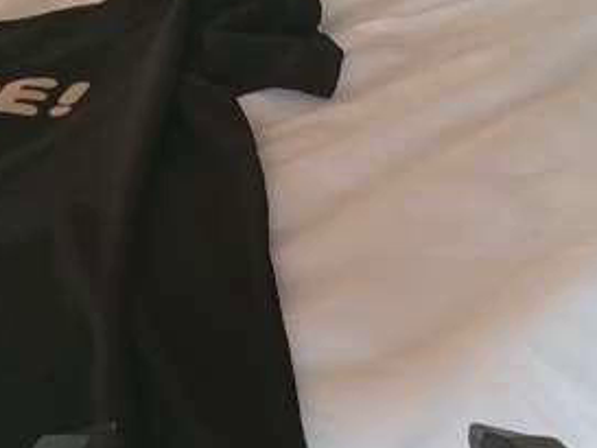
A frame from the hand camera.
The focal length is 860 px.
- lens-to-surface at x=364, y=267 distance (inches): 13.0
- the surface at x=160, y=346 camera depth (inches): 12.4
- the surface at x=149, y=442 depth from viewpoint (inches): 11.3
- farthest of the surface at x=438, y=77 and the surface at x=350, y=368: surface at x=438, y=77
